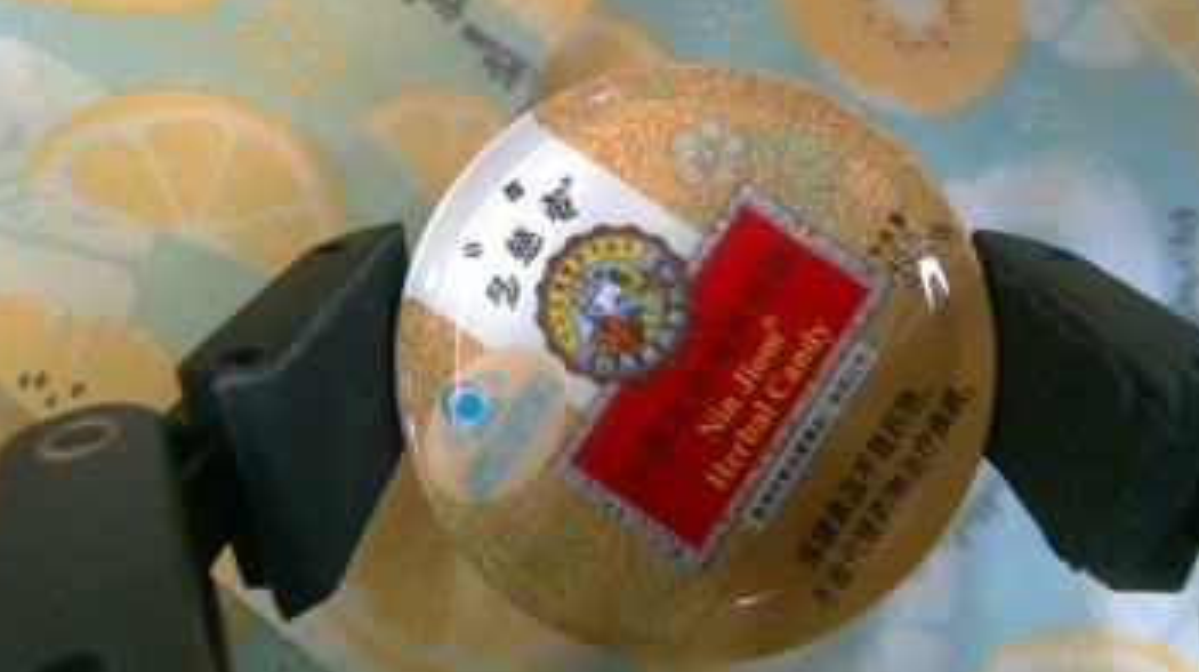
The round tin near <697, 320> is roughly 0.066 m across.
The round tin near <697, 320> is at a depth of 0.081 m.
